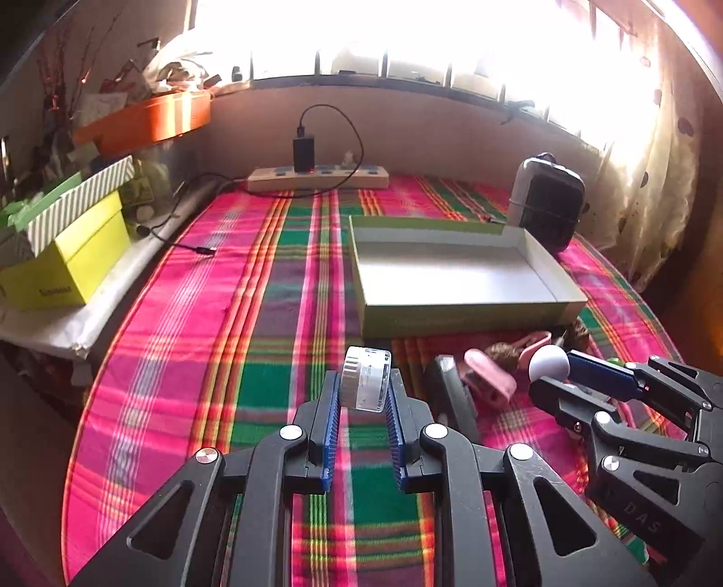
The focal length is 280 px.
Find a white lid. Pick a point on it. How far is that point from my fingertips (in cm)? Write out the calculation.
Where the fingertips would meet: pixel (360, 379), depth ≈ 13.1 cm
White lid: pixel (366, 378), depth ≈ 10.4 cm
Forward = object depth - fingertip depth = 10.4 - 13.1 = -2.7 cm
Right of the fingertips ≈ 0.2 cm
Down from the fingertips ≈ -0.7 cm
Distance = √(forward² + right² + down²) = √((-2.7)² + 0.2² + (-0.7)²) = 2.8 cm
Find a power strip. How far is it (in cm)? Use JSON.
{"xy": [319, 177], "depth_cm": 44.2}
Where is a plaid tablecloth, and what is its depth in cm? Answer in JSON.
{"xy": [253, 316], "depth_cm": 22.6}
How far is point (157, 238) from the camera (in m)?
0.324
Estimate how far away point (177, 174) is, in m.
0.397
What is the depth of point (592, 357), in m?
0.119
